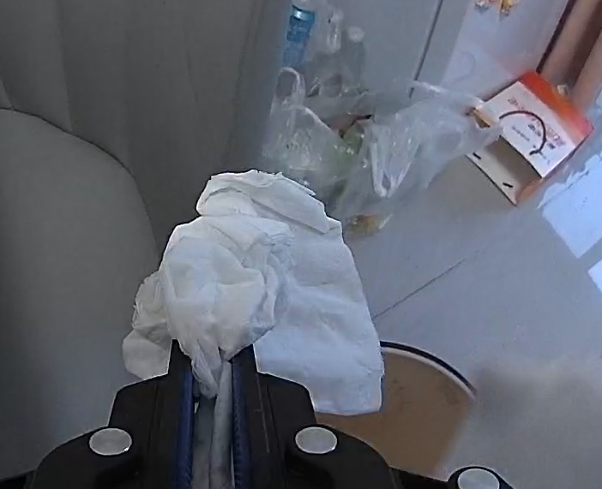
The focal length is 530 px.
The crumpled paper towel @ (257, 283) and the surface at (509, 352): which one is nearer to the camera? The crumpled paper towel @ (257, 283), it seems.
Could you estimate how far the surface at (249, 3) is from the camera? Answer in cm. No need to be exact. Somewhere near 21 cm.
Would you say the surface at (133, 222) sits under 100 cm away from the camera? yes
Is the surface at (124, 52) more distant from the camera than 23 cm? yes
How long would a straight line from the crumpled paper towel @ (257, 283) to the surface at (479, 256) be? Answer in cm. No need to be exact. About 92 cm, straight-line.
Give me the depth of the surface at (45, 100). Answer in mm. The surface at (45, 100) sits about 448 mm away.
